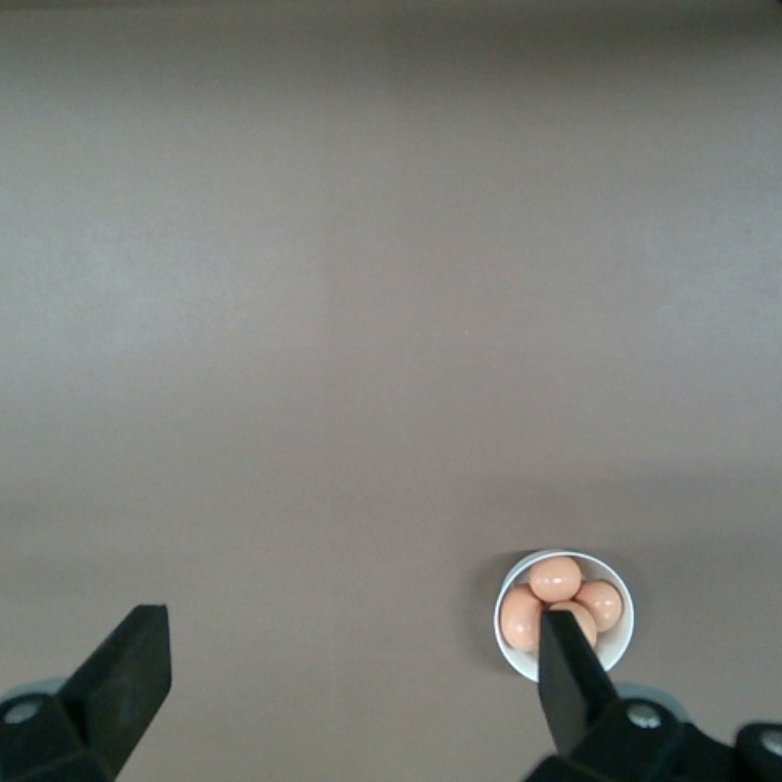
**Keeping the gripper fixed, does the white bowl near [613, 642] need to slide rightward to come in line with it? Reply YES or NO.**
NO.

**Judging by the camera view, is the orange-brown egg near [522, 610] within 50 cm of the gripper's fingertips, straight-line? Reply YES or NO.**
YES.

